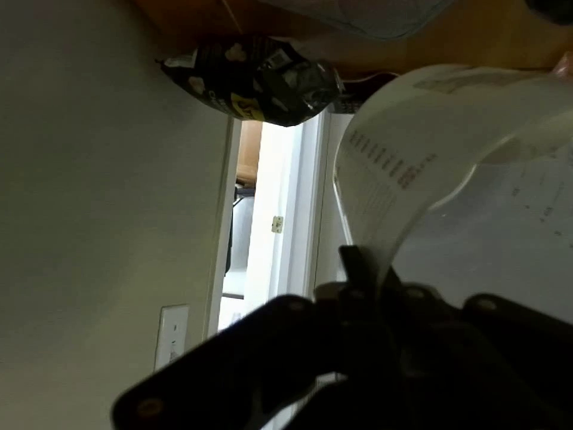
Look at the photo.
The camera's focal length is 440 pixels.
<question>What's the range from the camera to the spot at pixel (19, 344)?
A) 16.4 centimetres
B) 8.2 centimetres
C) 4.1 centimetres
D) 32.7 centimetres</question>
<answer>D)</answer>
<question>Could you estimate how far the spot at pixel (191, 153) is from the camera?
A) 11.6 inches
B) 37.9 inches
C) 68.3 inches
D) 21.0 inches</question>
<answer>D)</answer>
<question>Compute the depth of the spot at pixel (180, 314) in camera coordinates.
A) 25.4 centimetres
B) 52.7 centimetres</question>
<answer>B)</answer>
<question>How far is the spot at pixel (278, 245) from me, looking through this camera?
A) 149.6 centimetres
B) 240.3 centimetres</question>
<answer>A)</answer>
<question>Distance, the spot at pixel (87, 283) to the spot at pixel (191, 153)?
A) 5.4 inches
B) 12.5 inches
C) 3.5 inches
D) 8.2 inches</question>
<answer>D)</answer>
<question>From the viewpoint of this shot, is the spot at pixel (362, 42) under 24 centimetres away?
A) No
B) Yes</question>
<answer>A)</answer>
